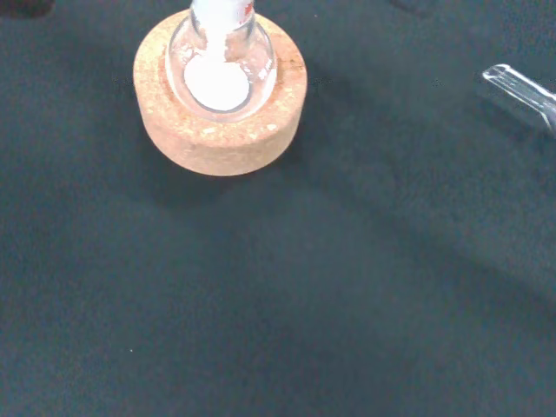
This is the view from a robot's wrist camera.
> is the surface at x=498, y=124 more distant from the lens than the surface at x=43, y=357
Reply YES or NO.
YES.
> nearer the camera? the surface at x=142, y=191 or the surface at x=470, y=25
Should be the surface at x=142, y=191.
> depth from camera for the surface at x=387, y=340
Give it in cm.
I'd estimate 23.3 cm.
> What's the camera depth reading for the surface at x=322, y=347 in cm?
It's roughly 22.8 cm from the lens.
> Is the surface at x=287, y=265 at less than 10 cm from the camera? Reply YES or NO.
NO.
